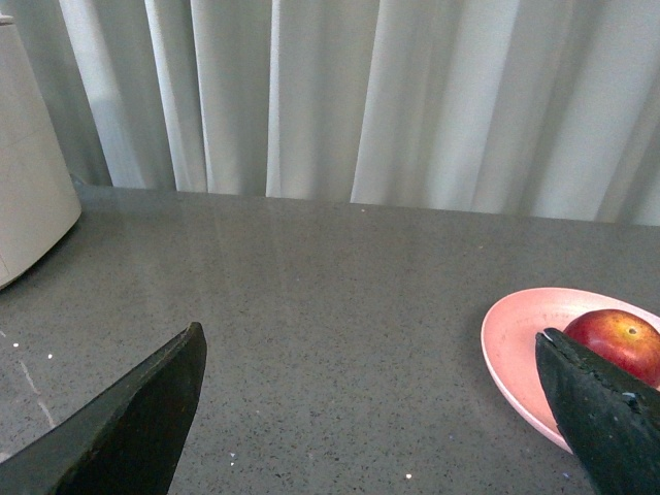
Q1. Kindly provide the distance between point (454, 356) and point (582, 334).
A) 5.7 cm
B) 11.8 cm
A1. B

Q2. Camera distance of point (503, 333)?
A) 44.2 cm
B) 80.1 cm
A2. A

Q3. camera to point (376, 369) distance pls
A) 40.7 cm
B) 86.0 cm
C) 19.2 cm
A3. A

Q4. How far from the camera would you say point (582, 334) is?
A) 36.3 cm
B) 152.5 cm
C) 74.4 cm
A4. A

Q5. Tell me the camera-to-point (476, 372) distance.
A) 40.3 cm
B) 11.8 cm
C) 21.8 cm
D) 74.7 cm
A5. A

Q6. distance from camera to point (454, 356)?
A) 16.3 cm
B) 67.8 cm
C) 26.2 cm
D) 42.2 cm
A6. D

